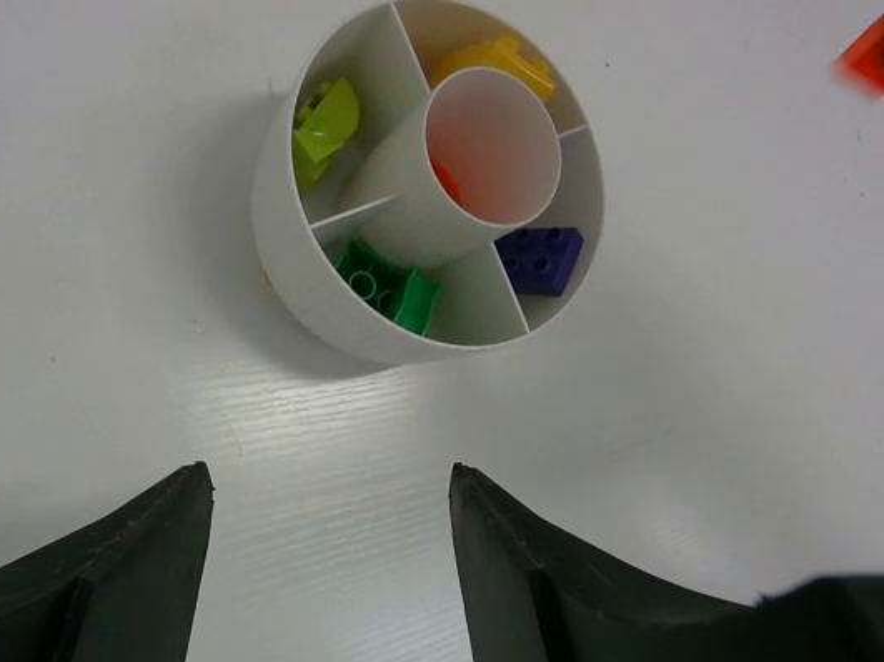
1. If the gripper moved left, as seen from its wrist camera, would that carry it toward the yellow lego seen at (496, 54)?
no
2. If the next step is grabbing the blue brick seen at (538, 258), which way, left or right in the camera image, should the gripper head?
right
